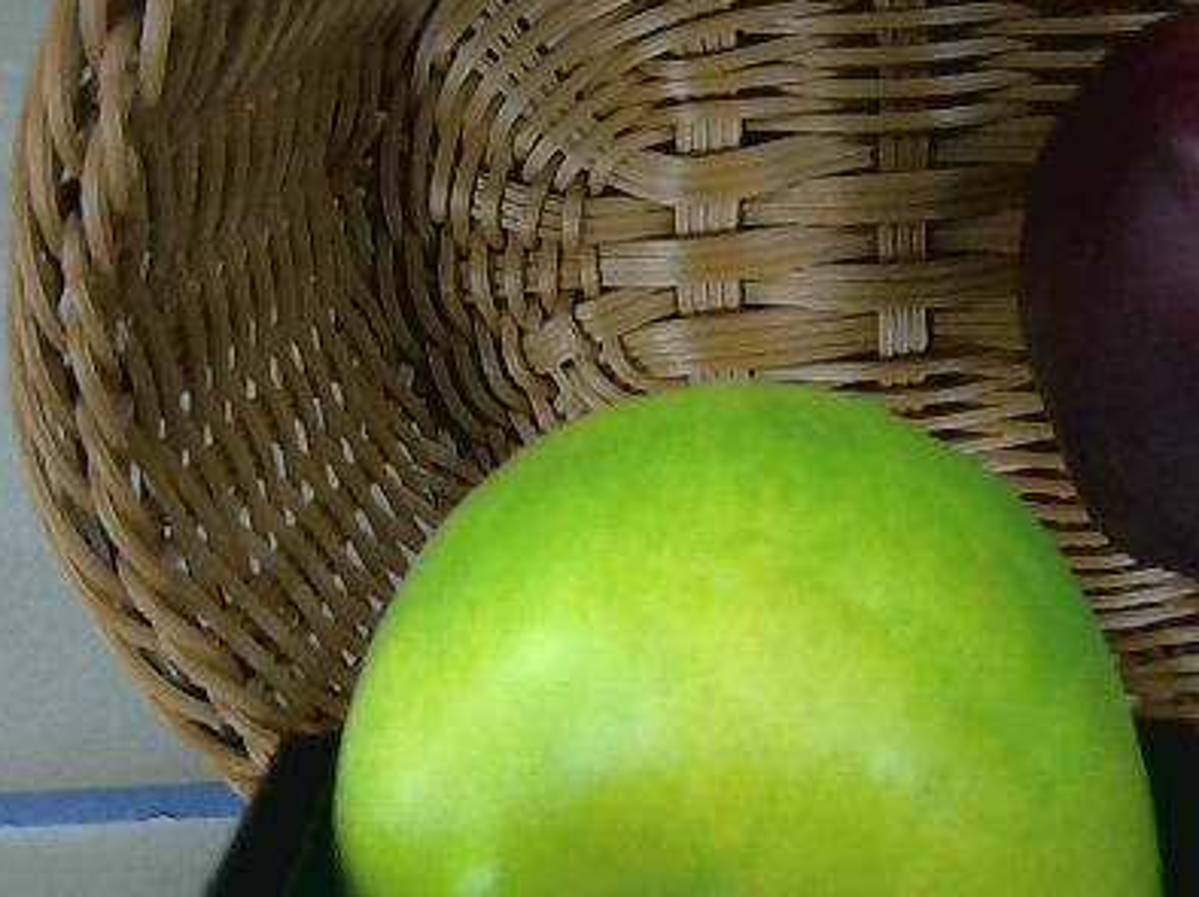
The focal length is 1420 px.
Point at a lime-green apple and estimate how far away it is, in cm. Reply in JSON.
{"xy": [744, 703], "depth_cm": 11.9}
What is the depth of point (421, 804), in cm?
12.5
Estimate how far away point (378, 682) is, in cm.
13.5
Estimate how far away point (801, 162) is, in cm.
24.1
